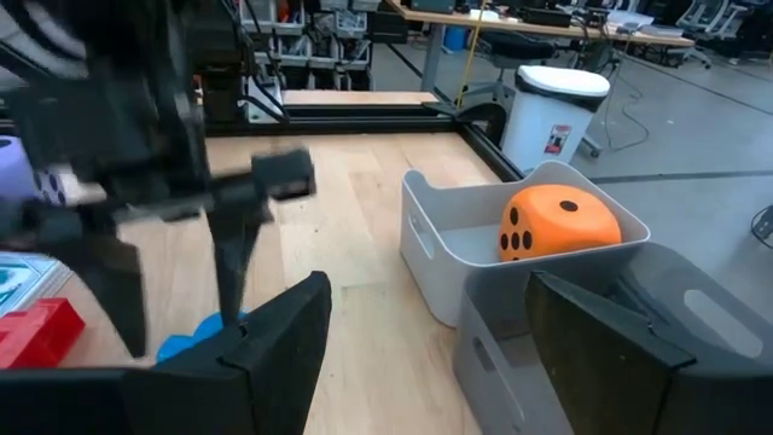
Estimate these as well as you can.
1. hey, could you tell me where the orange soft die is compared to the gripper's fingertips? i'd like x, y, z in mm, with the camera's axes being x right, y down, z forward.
133, -16, 218
